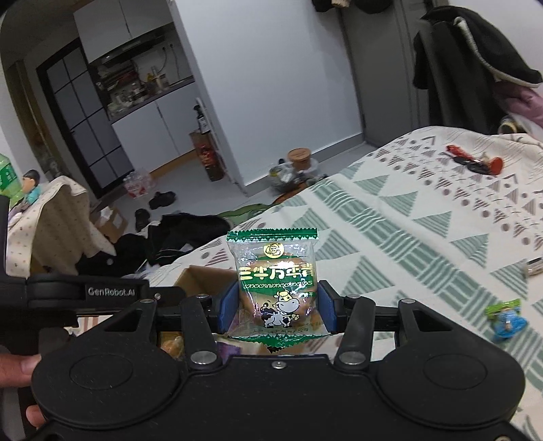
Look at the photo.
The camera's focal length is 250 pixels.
1. How much is the distance from the spot at (415, 186) to the spot at (69, 311)?
[A] 0.53 meters
[B] 0.25 meters
[C] 0.12 meters
A
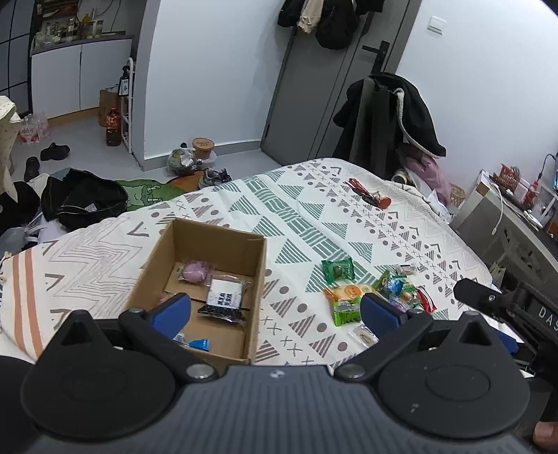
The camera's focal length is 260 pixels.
2. How much is the distance from the spot at (230, 32) to the spot at (409, 45)?
[A] 0.97 meters
[B] 2.32 meters
[C] 3.59 meters
[D] 1.50 meters
A
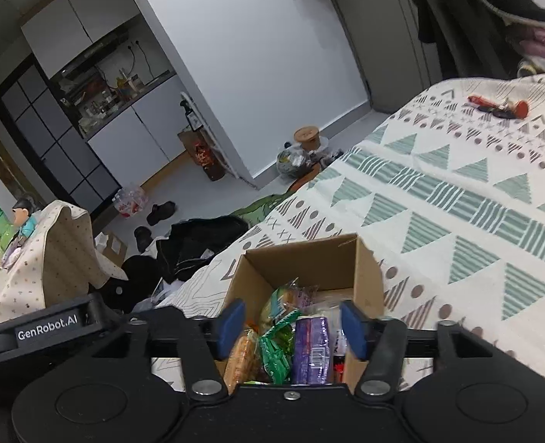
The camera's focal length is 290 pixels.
3. How much is the distance from the spot at (193, 63) to the spot at (479, 245)?
[A] 0.79 meters
[B] 1.31 meters
B
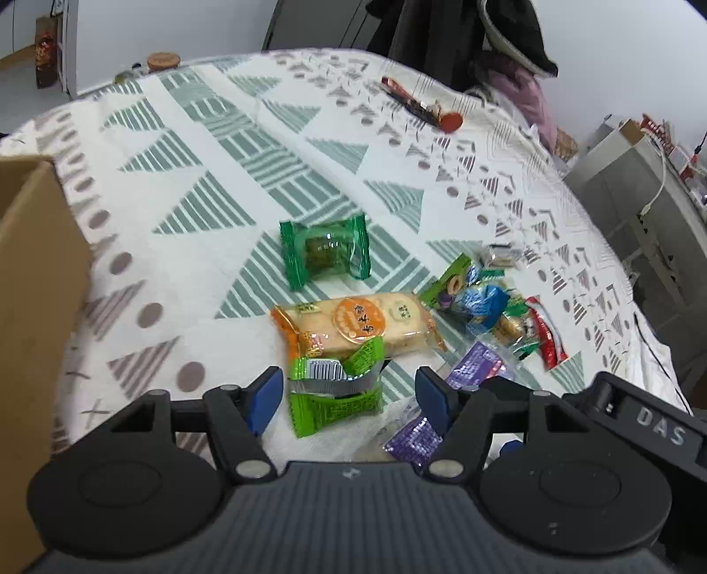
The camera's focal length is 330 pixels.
4. How much is the distance from the spot at (435, 304) to the spot at (122, 164)?
[A] 0.29 meters
[B] 0.19 meters
A
